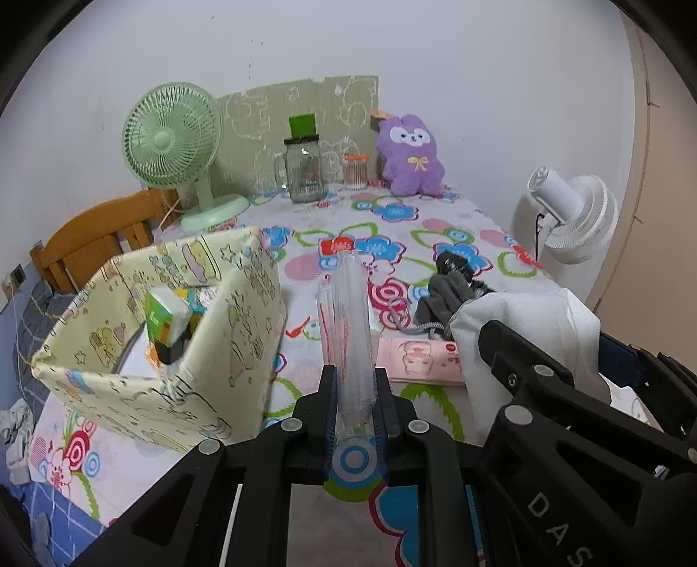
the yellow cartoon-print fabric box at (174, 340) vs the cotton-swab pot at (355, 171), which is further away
Looks like the cotton-swab pot.
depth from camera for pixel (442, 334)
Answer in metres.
I'd say 0.225 metres.
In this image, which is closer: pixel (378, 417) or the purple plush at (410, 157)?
That's pixel (378, 417).
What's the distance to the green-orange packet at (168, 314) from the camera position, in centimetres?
16.8 centimetres from the camera.
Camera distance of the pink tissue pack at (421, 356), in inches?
It's about 8.0 inches away.
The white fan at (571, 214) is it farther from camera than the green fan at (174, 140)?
Yep
